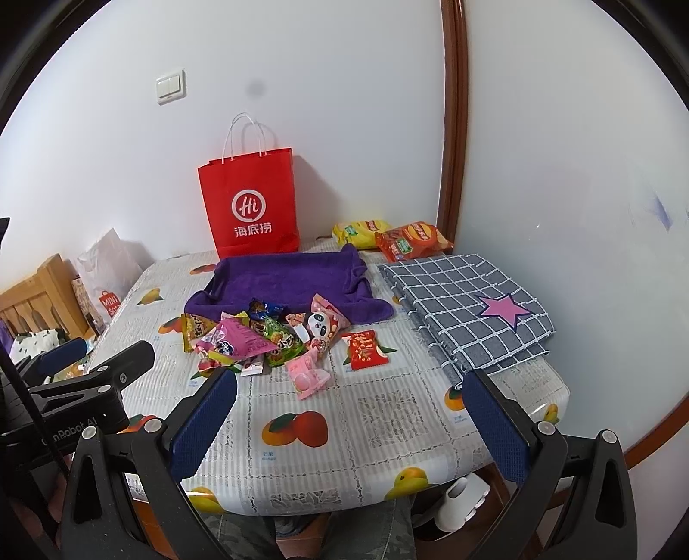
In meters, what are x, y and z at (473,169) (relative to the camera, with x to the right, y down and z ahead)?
(0.359, -0.355, 0.650)

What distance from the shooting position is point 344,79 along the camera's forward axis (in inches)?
21.02

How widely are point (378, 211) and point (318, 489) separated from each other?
0.738m

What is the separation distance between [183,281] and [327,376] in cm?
49.4

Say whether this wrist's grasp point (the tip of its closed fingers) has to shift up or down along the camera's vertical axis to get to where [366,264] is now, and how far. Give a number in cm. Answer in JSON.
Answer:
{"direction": "up", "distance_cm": 10.3}

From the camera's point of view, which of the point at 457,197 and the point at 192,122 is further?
the point at 457,197

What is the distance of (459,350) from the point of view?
14.05 inches

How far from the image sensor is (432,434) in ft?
0.931

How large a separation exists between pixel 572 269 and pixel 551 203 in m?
0.139

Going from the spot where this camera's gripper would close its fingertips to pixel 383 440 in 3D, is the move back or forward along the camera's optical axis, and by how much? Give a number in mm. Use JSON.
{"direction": "forward", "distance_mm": 153}

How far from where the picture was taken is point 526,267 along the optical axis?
20.41 inches

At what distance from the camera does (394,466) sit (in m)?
0.252

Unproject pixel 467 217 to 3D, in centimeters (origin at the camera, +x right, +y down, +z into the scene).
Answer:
(36.3, -23.0, 73.8)

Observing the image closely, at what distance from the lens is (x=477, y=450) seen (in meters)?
0.256

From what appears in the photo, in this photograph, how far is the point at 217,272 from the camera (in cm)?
55.5

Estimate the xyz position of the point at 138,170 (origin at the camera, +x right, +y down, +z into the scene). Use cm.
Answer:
(-61.5, -35.6, 52.6)

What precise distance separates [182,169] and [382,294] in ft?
2.083

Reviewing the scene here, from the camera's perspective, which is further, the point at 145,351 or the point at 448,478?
the point at 448,478

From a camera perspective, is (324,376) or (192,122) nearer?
(324,376)

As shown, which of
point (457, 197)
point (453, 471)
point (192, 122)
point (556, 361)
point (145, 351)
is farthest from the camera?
point (457, 197)

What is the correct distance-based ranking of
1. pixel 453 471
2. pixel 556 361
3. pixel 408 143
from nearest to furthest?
pixel 453 471
pixel 556 361
pixel 408 143

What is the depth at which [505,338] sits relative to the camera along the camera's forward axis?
1.212ft

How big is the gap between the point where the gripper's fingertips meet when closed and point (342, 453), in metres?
0.205

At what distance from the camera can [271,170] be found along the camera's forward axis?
1.786 ft

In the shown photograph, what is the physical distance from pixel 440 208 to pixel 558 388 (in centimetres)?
66.7

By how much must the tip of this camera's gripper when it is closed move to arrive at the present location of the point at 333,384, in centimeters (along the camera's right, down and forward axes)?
(-2.3, 9.0, 22.2)

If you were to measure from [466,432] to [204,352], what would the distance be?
1.316 feet
